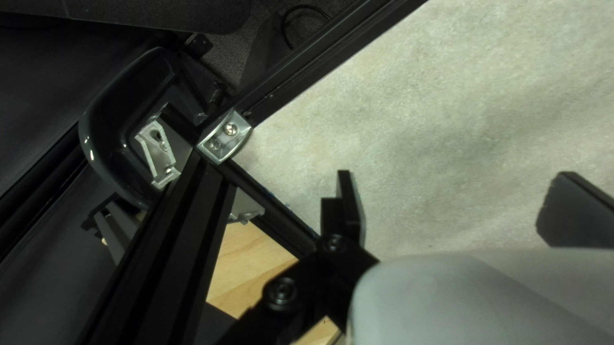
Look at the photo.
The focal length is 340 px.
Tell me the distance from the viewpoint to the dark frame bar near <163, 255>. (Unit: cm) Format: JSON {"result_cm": 16.2}
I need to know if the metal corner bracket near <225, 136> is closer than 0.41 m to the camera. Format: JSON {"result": true}
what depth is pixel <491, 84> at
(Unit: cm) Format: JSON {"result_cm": 21.4}
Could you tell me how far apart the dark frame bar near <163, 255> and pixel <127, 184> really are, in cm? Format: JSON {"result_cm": 8.4}
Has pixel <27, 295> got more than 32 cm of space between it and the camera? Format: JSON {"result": true}
